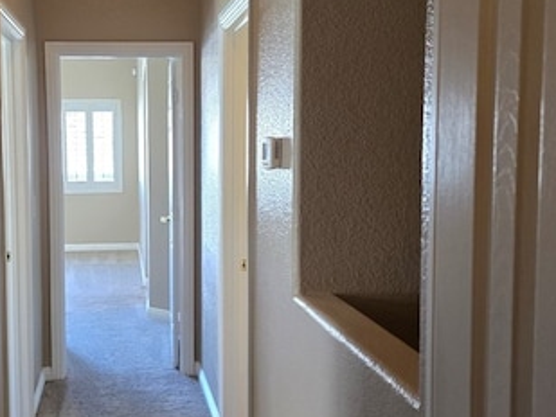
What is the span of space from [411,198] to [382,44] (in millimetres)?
423

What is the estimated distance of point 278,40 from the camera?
231 cm

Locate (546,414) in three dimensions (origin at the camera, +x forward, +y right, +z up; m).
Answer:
(0.78, 0.26, -0.20)

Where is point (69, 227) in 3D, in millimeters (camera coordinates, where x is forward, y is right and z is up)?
(9924, -2814, -255)

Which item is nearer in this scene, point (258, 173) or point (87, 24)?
point (258, 173)

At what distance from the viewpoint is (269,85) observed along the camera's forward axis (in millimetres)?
2450

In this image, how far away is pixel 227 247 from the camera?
3.51 meters

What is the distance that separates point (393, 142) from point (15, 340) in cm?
241

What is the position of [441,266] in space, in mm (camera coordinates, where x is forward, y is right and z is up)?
(1026, 208, -76)

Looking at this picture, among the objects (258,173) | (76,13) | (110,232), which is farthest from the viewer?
(110,232)

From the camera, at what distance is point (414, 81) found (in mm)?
2098

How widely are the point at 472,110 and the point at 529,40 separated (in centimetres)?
13

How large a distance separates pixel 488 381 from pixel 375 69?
1306mm

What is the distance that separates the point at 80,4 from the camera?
164 inches

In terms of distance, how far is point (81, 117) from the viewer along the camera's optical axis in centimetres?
983

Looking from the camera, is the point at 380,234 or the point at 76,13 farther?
the point at 76,13

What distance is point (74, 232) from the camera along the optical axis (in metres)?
9.88

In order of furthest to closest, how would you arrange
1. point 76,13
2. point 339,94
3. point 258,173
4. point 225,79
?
point 76,13 → point 225,79 → point 258,173 → point 339,94

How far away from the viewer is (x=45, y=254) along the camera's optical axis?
14.1ft

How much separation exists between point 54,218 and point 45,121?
57cm

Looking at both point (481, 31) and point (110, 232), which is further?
point (110, 232)

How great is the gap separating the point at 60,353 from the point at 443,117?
12.7ft

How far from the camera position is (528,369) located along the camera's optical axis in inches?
32.7
